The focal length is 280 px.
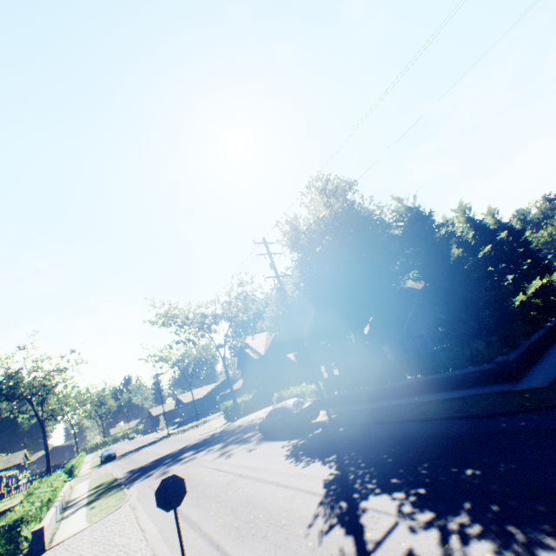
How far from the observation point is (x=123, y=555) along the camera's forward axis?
8406mm

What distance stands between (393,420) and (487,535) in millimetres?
7623

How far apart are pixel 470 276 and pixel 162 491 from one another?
16.6 m

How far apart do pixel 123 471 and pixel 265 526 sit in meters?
26.6

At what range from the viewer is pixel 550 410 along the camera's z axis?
775cm

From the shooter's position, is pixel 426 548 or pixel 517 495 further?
pixel 517 495

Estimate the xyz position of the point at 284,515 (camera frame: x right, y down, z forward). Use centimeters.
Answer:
(17, 630, 737)

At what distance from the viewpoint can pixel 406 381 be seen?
14836 millimetres

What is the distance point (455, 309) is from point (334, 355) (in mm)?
17944

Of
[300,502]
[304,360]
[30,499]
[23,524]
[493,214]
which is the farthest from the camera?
[304,360]

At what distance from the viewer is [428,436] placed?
9.05 metres

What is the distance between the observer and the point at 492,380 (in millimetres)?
11688

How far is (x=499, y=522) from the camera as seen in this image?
182 inches

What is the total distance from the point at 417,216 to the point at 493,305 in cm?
588

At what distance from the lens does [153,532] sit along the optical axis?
9422mm

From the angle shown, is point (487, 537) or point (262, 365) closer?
point (487, 537)

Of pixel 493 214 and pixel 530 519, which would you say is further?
pixel 493 214

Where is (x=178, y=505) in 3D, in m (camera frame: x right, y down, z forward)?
(-1.77, 4.05, 4.95)

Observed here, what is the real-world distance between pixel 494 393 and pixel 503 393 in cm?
35

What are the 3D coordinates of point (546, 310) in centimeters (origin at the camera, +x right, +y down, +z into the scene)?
(1842, 223, 1905)

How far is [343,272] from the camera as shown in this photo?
17062mm

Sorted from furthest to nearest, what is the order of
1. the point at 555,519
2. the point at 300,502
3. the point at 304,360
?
1. the point at 304,360
2. the point at 300,502
3. the point at 555,519

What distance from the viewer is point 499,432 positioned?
7641 millimetres
